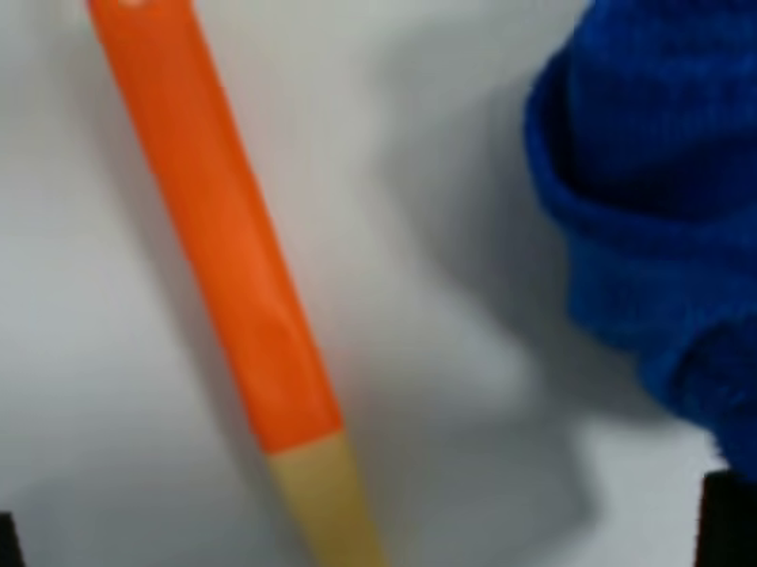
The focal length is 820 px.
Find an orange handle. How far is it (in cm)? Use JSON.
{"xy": [152, 40], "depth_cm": 11.8}
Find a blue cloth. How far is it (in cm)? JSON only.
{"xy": [668, 290], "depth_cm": 11.6}
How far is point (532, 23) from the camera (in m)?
0.138
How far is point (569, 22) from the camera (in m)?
0.138
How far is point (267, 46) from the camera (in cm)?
13.6
